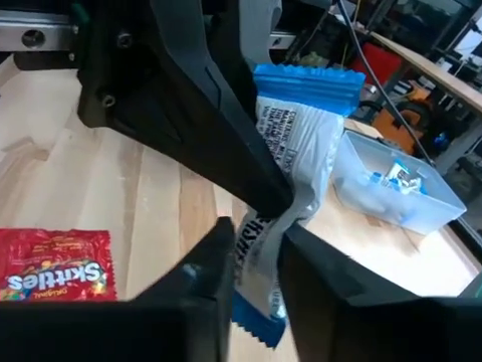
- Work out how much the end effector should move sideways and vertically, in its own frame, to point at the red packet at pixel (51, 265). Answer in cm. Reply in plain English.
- In gripper coordinates, pointing the fingers straight at the red packet at pixel (51, 265) calls for a shift of 13.9 centimetres left and 8.4 centimetres down.
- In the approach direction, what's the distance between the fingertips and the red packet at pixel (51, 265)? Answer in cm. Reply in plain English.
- The remaining forward travel before the fingers are even with the red packet at pixel (51, 265) is 10.0 centimetres.
